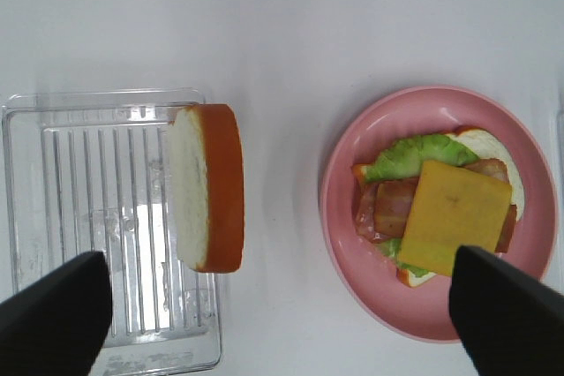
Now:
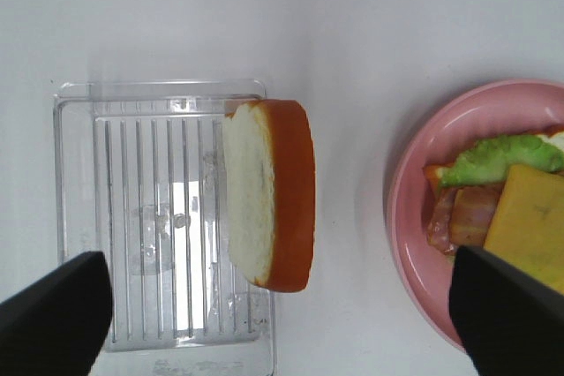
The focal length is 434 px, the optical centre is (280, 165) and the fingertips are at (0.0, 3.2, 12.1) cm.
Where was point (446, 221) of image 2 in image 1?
[370, 212]
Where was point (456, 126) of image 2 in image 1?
[378, 128]
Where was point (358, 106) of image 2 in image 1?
[292, 112]
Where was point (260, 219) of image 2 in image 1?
[198, 209]
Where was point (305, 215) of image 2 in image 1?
[235, 201]
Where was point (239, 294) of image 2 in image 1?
[188, 291]
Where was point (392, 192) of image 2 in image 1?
[323, 189]
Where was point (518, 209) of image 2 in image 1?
[432, 199]
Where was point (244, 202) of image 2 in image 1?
[185, 198]
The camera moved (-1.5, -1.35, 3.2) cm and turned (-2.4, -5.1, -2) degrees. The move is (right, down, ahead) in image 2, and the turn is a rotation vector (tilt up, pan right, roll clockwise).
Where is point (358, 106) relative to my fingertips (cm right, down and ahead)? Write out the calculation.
Match in image 1: (292, 112)
Lens distortion: small
Without the rotation = (292, 112) rotated by (2.4, 5.1, 2) degrees = (333, 94)
Disparity in x = 333 - 358 = -25 px
Pixels from centre = 333 - 280 = 53 px
Depth = (focal length · move right - pixels from centre · move ahead) / disparity = (434 · (-1.5) - 53 · 3.2) / (-25) = (-651 - 169.6) / (-25) = -820.6 / (-25) = 32.8 cm
Right of the camera = (x - centre x) · depth / focal length = (358 - 280) · 32.8 / 434 = 5.9 cm
Down from the camera = (y - centre y) · depth / focal length = (106 - 165) · 32.8 / 434 = -4.5 cm
From the fingertips = (right, down, depth) - fingertips = (5.9, -4.5, 32.8) - (0.0, 3.2, 12.1) = (5.9, -7.7, 20.7) cm
Between the fingers? no
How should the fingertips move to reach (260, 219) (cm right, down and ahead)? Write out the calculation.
Match in image 1: (198, 209)
Lens distortion: small
Without the rotation = (198, 209) rotated by (2.4, 5.1, 2) degrees = (237, 188)
Disparity in y = 188 - 219 = -31 px
Pixels from centre = 188 - 165 = 23 px
Depth = (focal length · move down - pixels from centre · move ahead) / disparity = (434 · (-1.35) - 23 · 3.2) / (-31) = (-585.9 - 73.6) / (-31) = -659.5 / (-31) = 21.3 cm
Right of the camera = (x - centre x) · depth / focal length = (260 - 280) · 21.3 / 434 = -1.0 cm
Down from the camera = (y - centre y) · depth / focal length = (219 - 165) · 21.3 / 434 = 2.7 cm
From the fingertips = (right, down, depth) - fingertips = (-1.0, 2.7, 21.3) - (0.0, 3.2, 12.1) = (-1.0, -0.5, 9.2) cm
Between the fingers? no
